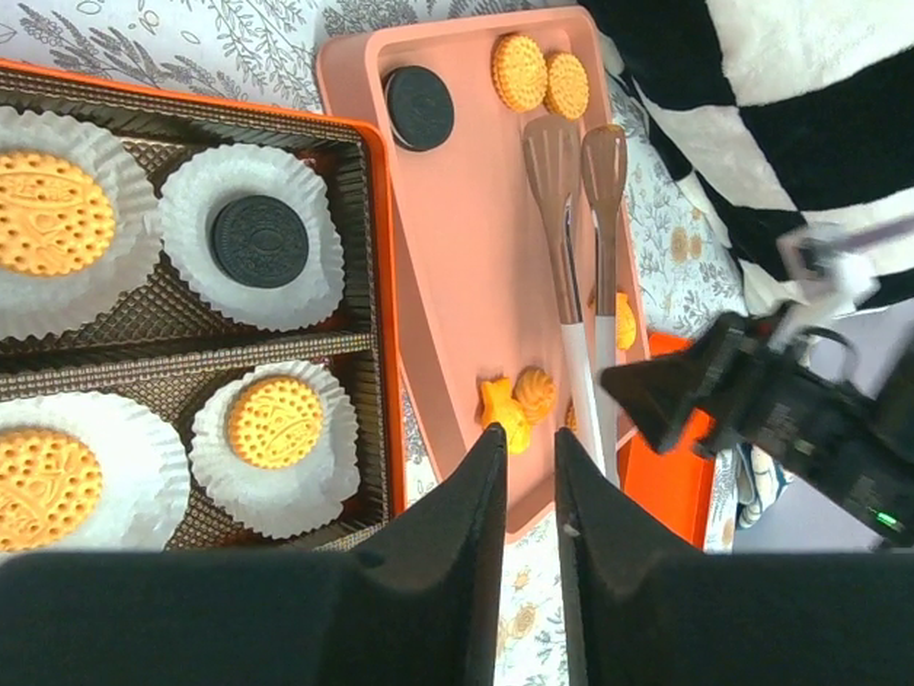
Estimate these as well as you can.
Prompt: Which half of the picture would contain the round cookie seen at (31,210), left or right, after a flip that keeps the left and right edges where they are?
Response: Left.

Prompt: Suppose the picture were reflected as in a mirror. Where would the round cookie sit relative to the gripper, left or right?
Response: Right.

